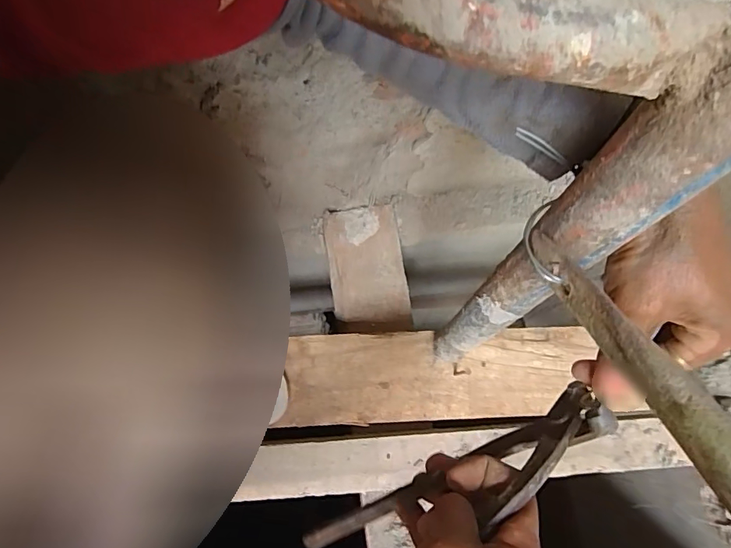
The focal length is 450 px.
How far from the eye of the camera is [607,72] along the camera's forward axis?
0.12 metres

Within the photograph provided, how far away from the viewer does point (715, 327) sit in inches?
8.95

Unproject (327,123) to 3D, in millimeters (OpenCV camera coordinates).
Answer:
(-43, -168, 497)

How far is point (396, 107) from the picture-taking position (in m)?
0.48

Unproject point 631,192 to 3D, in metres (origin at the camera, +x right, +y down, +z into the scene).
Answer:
(0.111, -0.034, 0.186)

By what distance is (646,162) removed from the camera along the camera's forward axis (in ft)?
0.56

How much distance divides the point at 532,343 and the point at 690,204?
1.338 feet

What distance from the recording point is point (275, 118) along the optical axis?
0.48 metres

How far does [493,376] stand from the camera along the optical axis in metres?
0.59

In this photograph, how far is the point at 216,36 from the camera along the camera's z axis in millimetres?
222

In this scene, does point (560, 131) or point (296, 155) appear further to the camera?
point (296, 155)

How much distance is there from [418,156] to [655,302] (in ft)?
1.33

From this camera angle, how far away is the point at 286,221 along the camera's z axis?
70.4 centimetres

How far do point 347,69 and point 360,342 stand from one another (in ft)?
1.08

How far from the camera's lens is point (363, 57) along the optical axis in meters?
0.27

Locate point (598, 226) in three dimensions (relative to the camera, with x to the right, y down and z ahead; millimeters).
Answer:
(112, -23, 214)

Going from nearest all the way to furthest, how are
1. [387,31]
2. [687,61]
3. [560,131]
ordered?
[387,31], [687,61], [560,131]

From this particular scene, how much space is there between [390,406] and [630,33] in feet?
1.69

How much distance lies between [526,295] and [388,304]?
352 millimetres

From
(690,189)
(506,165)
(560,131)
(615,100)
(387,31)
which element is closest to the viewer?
(387,31)

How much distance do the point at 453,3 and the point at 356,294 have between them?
1.865 feet

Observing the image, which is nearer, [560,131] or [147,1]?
[147,1]

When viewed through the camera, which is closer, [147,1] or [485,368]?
[147,1]
